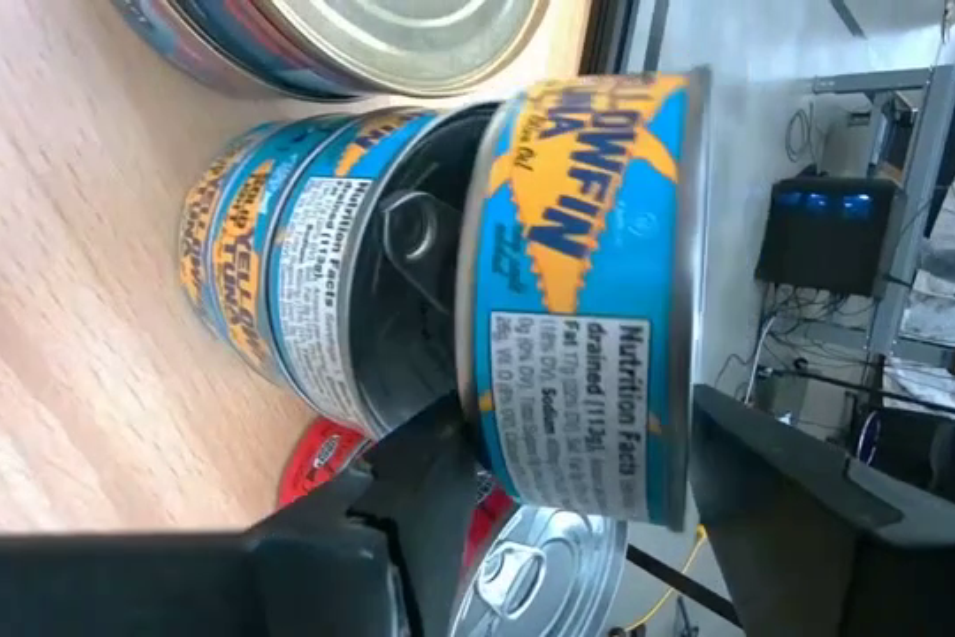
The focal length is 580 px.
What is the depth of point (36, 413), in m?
0.155
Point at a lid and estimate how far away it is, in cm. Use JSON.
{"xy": [542, 586], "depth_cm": 17.0}
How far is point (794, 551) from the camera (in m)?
0.071
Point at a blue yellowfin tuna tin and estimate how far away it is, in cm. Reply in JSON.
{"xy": [580, 271], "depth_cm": 8.3}
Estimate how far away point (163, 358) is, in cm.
17.3
